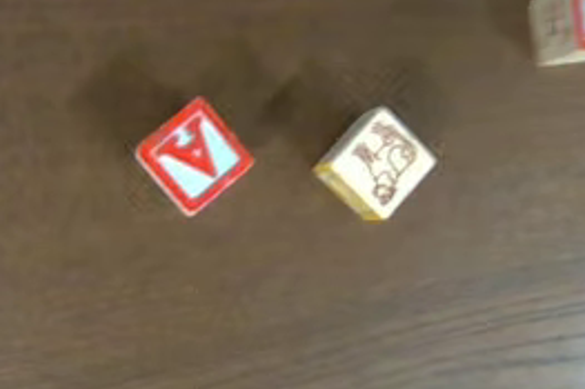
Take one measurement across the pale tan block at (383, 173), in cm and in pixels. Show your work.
Actual span ≈ 3.3 cm
Opposite edges: (344, 134), (407, 197)
Span in the image = √((407 - 344)² + (197 - 134)²) = 89 px
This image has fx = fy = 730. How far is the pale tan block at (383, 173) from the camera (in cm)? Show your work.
Depth = focal length × actual span / span in the image = 730 × 3.3 / 89 = 27.1 cm
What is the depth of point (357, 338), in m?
0.301
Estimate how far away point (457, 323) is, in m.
0.312
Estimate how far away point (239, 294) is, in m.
0.287
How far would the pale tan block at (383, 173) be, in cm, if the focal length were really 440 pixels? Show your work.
Depth = focal length × actual span / span in the image = 440 × 3.3 / 89 = 16.3 cm
